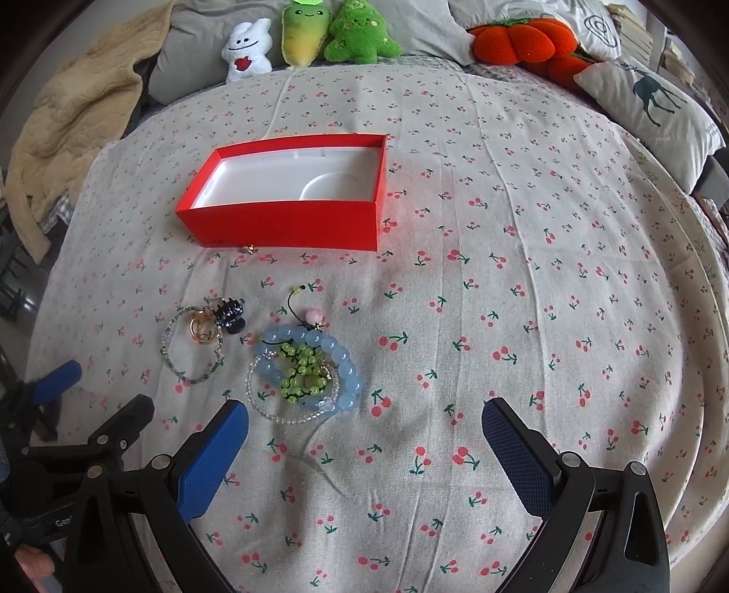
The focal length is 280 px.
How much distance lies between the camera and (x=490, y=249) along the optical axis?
215 mm

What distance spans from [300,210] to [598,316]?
26.1 cm

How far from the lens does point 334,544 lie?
0.127 meters

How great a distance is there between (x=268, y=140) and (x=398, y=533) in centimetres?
32.9

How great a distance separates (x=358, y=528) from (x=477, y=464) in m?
0.081

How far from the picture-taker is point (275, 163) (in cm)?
22.7

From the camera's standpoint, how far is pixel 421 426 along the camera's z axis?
0.162 metres

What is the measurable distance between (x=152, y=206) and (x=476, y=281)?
39.7cm

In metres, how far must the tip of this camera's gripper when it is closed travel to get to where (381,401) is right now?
0.046

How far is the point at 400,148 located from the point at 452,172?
0.229 feet

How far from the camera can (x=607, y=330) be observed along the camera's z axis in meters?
0.177

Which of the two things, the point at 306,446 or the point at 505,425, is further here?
the point at 306,446

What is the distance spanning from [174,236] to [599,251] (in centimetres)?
45.2

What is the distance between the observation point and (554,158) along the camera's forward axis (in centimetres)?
27.5

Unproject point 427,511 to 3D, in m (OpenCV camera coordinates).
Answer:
(0.036, 0.110, 0.133)

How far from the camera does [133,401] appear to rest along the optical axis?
0.113m

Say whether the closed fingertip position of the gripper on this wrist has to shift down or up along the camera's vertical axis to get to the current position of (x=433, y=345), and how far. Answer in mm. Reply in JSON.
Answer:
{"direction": "up", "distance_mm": 20}

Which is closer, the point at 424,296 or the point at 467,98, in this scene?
the point at 424,296

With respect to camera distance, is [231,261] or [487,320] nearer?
[487,320]

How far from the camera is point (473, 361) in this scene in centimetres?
17.8

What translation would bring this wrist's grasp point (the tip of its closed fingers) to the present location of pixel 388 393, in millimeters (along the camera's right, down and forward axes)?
(13, 9, 45)

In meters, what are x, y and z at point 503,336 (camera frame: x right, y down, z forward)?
(0.099, 0.011, 0.184)

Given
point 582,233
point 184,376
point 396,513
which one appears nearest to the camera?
point 396,513

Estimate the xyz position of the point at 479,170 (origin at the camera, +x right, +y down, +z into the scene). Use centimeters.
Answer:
(12.3, -16.4, 25.7)

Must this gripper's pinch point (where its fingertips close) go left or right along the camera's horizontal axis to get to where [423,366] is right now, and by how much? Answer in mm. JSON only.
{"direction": "right", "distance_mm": 37}

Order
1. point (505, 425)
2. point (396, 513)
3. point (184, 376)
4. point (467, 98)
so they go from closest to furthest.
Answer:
point (505, 425) → point (396, 513) → point (184, 376) → point (467, 98)

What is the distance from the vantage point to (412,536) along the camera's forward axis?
128 mm
